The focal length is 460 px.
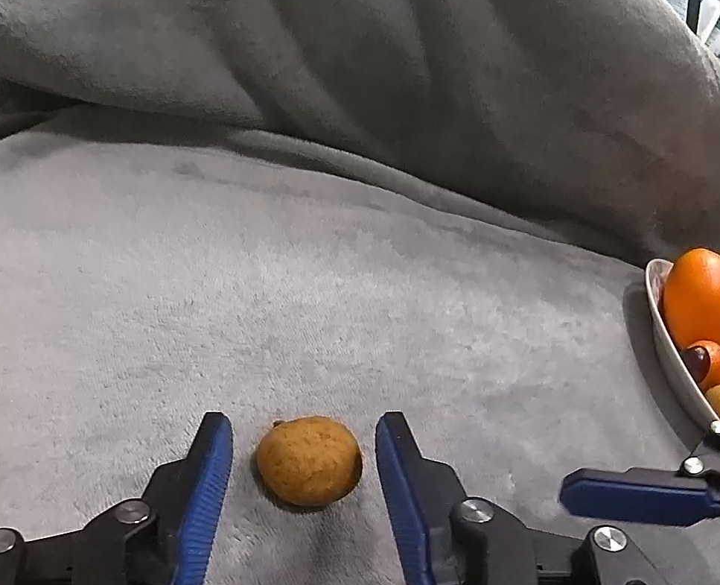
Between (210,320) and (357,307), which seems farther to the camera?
(357,307)

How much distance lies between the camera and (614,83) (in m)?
0.225

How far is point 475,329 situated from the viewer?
210 millimetres

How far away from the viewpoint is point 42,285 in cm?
13.7

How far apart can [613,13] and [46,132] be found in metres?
0.316

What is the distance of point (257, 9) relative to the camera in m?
0.192

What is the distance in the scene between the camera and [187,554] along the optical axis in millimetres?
72

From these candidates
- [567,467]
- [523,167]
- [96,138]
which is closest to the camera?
[567,467]

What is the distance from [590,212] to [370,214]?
179 millimetres

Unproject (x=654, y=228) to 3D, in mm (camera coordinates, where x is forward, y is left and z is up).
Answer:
(323, -248, 54)

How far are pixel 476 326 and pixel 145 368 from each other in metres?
0.146

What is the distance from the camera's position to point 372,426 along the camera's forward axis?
6.07 inches

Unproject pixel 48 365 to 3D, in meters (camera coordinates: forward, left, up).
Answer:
(0.119, 0.098, -0.023)

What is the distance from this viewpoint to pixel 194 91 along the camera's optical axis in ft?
0.684

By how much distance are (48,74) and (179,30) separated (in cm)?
6.8

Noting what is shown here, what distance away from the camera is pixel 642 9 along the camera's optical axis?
19.6 cm

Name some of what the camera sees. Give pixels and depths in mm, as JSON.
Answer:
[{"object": "small tan-brown round fruit", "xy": [309, 460], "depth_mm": 117}, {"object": "grey blanket", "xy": [52, 318], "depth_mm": 131}, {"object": "white plate", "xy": [679, 367], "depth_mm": 216}]

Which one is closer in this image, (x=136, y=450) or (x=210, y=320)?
(x=136, y=450)
